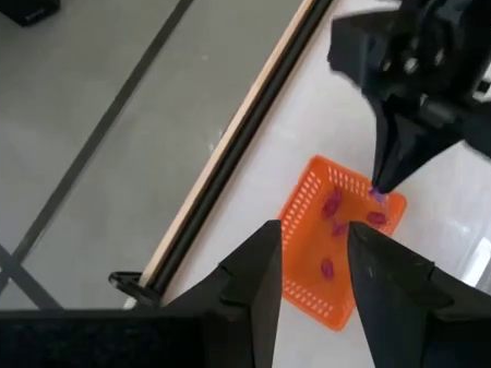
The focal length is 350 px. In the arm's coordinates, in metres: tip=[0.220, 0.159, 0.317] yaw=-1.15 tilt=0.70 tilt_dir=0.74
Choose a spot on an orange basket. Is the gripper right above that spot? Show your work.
Orange basket: at (315, 218)
Going straight down, the gripper lands at: (366, 274)
Offset right in the image ~ -0.057 m
Offset up in the image ~ 0.067 m
Image right, in the arm's axes = (cos(yaw), sin(yaw)) = (cos(-1.15), sin(-1.15)) = (0.408, -0.913)
Image up, in the arm's axes = (-sin(yaw), cos(yaw)) = (0.913, 0.408)
Move = offset right * image right + offset up * image up = -0.057 * (0.408, -0.913) + 0.067 * (0.913, 0.408) = (0.038, 0.079) m
New position = tip + move = (0.220, 0.159) + (0.038, 0.079) = (0.258, 0.238) m
Distance to move = sqrt(0.038**2 + 0.079**2) = 0.088 m
Lined up (within 0.02 m)? 0.088 >= 0.02, so no
